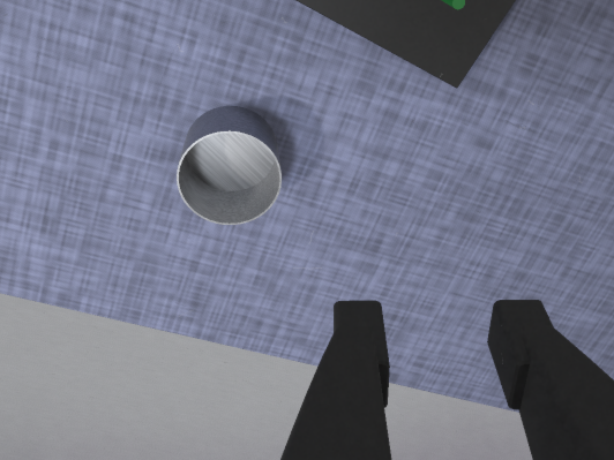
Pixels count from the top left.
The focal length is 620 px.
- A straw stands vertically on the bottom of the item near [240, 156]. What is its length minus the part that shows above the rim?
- About 43 mm.
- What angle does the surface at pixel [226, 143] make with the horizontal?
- About 0 degrees.
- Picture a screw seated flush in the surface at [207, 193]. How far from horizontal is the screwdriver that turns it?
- About 1 degree.
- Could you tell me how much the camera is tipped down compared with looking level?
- About 59 degrees.
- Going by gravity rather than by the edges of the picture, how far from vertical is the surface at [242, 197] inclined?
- About 1 degree.
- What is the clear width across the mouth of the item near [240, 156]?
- About 59 mm.
